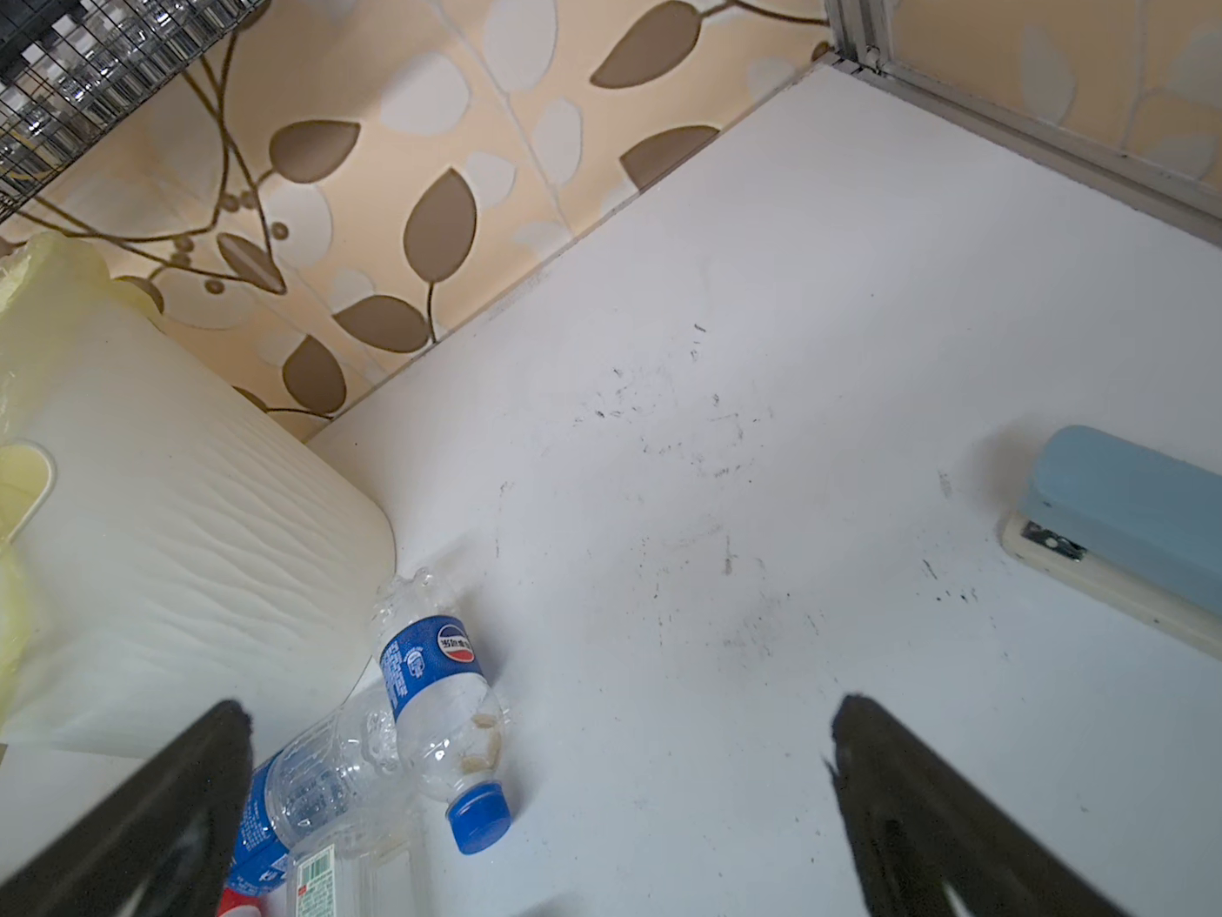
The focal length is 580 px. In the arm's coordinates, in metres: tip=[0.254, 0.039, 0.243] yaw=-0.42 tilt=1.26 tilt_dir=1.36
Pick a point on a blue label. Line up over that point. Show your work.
Blue label: pixel (428, 655)
Spot straight below the gripper: (848, 881)
Error right in the image ≈ -0.192 m
Error up in the image ≈ 0.103 m
Image right, in the arm's axes = (cos(yaw), sin(yaw)) = (cos(-0.42), sin(-0.42)) = (0.913, -0.408)
Image up, in the arm's axes = (-sin(yaw), cos(yaw)) = (0.408, 0.913)
Move = error right × image right + error up × image up = -0.192 × (0.913, -0.408) + 0.103 × (0.408, 0.913) = (-0.133, 0.172) m
Goal = tip + move = (0.254, 0.039) + (-0.133, 0.172) = (0.121, 0.211) m
Length of the move = √((-0.133)² + 0.172²) = 0.217 m
Lined up to begin with (within 0.02 m)? 0.217 ≥ 0.02, so no
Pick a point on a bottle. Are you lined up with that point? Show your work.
Bottle: pixel (445, 706)
Spot straight below the gripper: (848, 881)
Error right in the image ≈ -0.178 m
Error up in the image ≈ 0.076 m
Image right, in the arm's axes = (cos(yaw), sin(yaw)) = (cos(-0.42), sin(-0.42)) = (0.913, -0.408)
Image up, in the arm's axes = (-sin(yaw), cos(yaw)) = (0.408, 0.913)
Move = error right × image right + error up × image up = -0.178 × (0.913, -0.408) + 0.076 × (0.408, 0.913) = (-0.132, 0.142) m
Goal = tip + move = (0.254, 0.039) + (-0.132, 0.142) = (0.122, 0.181) m
Length of the move = √((-0.132)² + 0.142²) = 0.194 m
Lined up (within 0.02 m)? 0.194 ≥ 0.02, so no
